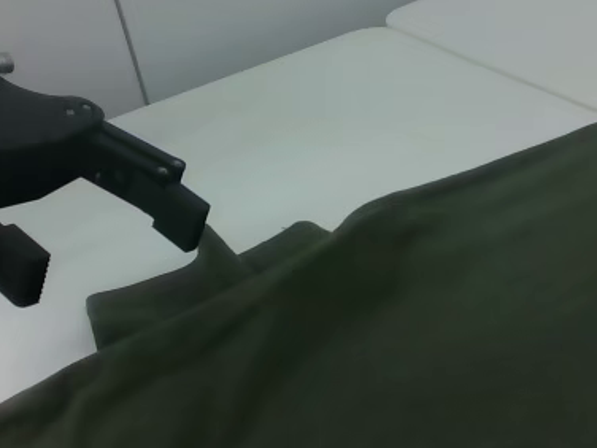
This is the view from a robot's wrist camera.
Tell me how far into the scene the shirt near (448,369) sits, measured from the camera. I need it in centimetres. Estimated at 44.1 centimetres.
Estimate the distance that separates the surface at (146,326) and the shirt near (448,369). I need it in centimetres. 16.5 centimetres
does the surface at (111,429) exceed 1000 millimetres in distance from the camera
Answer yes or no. No.
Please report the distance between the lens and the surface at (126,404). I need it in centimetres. The camera is 45.8 centimetres from the surface at (126,404).
